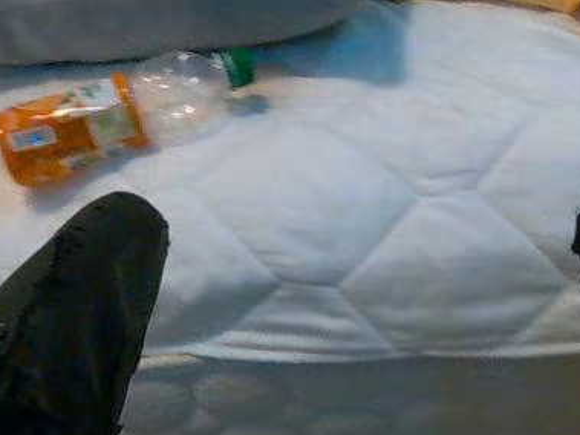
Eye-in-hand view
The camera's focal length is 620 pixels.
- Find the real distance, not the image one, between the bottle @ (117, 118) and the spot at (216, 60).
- I get 8.0 cm.
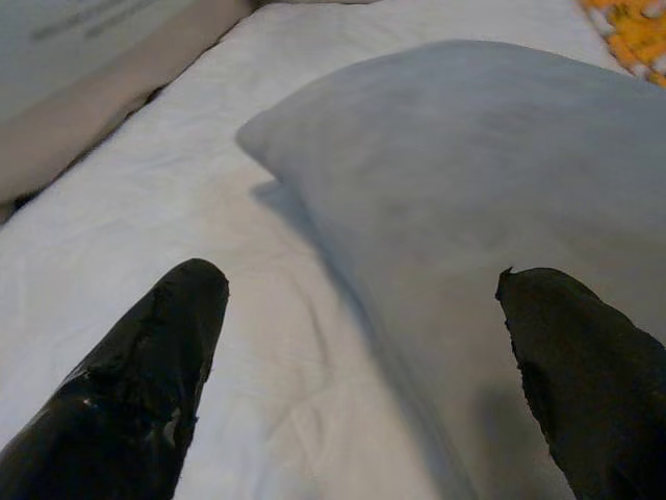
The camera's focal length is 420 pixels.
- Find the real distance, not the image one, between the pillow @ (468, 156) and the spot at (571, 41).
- I get 55.7 cm.
